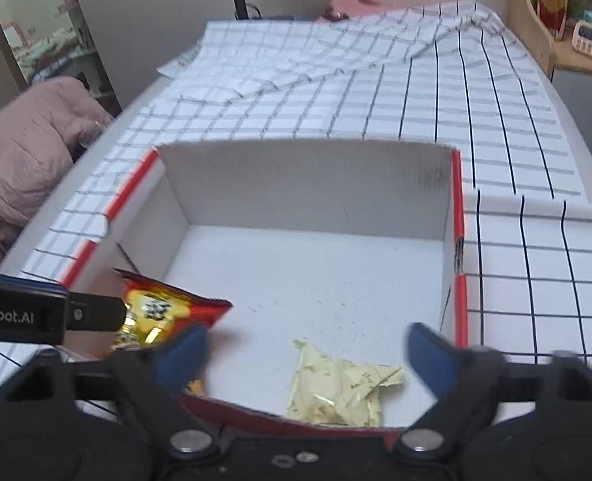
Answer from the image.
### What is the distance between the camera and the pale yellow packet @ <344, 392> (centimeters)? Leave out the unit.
24.5

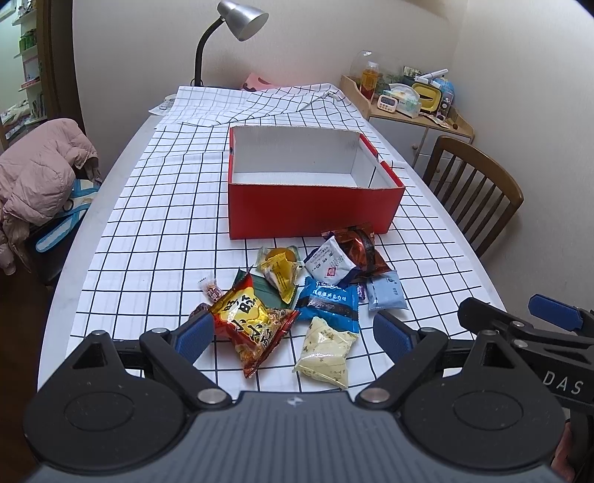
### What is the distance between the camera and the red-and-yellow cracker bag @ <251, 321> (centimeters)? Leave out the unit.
27.9

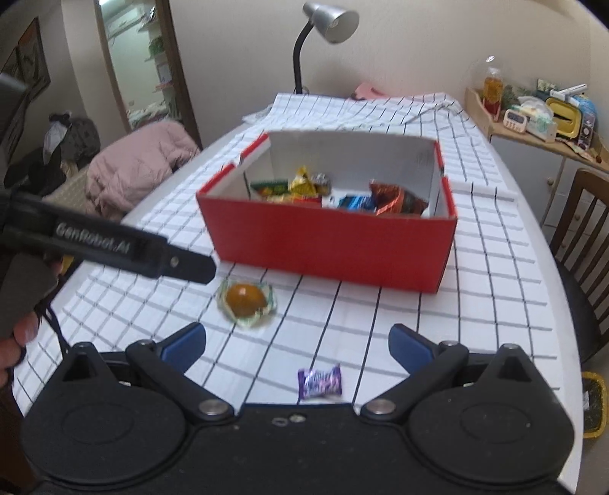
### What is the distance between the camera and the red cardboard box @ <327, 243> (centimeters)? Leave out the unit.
28.7

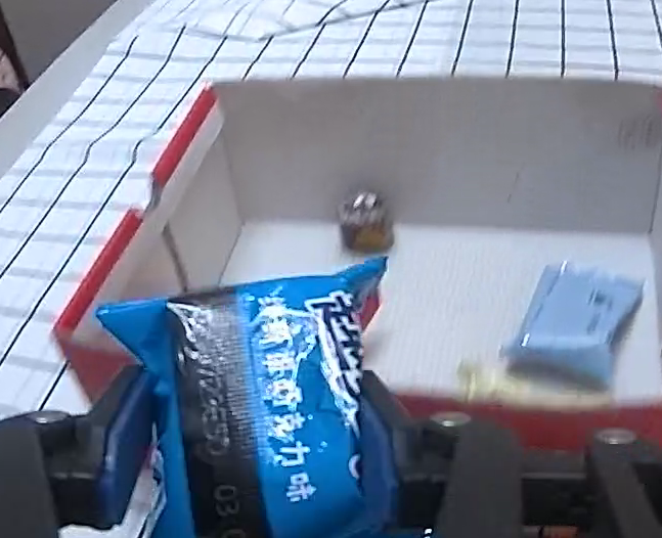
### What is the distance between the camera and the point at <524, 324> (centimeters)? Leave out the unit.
40.0

